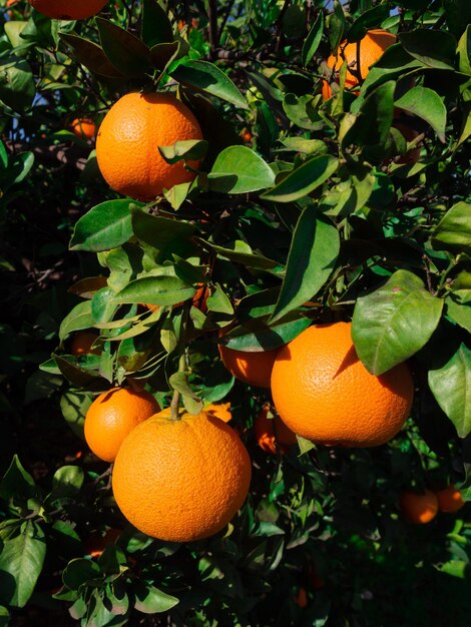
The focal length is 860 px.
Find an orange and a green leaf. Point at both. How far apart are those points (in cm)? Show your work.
Orange: pixel (338, 391), depth ≈ 52.2 cm
Green leaf: pixel (308, 260), depth ≈ 47.1 cm
Difference across the image ≈ 7.9 cm
Depth difference = 52.2 − 47.1 = 5.1 cm
Straight-line distance = √(difference across the image² + depth difference²) = √(7.9² + 5.1²) = 9.4 cm
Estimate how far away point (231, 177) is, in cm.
52.9
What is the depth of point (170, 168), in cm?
54.3
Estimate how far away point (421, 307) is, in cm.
48.3
